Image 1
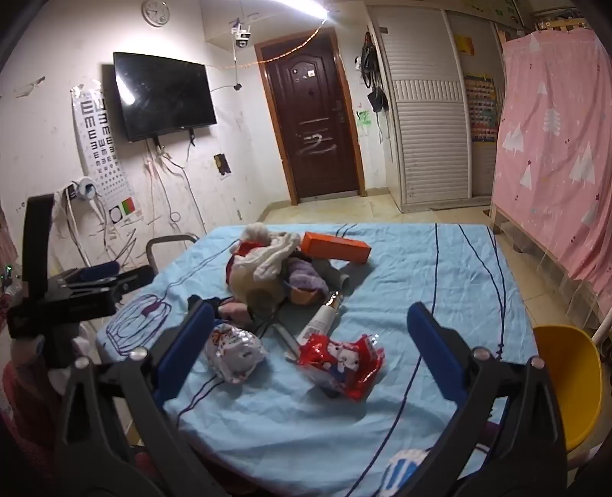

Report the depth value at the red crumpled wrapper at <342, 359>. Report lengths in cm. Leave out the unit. 16.2
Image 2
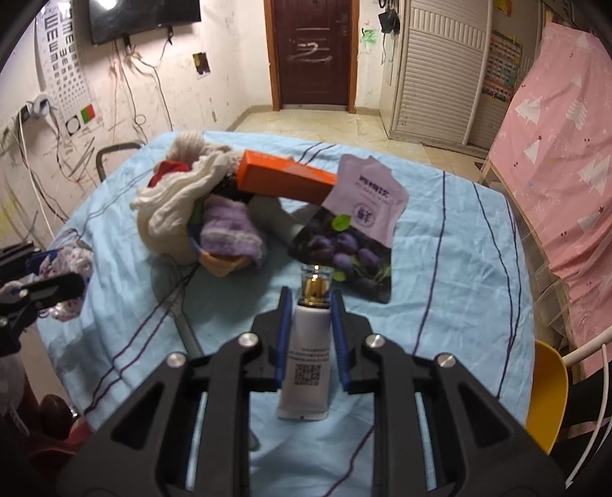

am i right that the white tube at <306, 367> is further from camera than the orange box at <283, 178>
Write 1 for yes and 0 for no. 0
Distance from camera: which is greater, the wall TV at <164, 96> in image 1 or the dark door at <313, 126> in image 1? dark door
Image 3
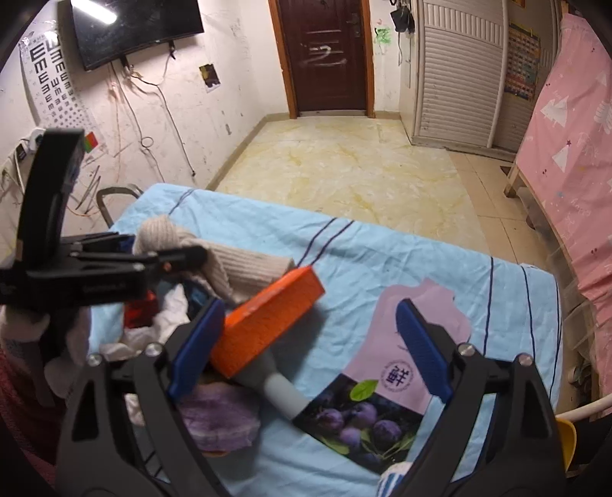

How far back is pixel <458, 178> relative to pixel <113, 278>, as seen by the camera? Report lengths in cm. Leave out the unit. 130.4
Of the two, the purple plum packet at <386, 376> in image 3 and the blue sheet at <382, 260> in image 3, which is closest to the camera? purple plum packet
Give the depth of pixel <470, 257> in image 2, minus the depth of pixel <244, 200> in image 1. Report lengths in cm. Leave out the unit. -206.1
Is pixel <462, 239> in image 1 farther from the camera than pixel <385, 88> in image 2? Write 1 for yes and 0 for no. 0
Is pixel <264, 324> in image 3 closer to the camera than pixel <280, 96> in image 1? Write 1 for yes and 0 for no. 1
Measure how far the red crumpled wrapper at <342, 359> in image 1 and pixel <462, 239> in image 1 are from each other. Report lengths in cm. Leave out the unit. 26.9
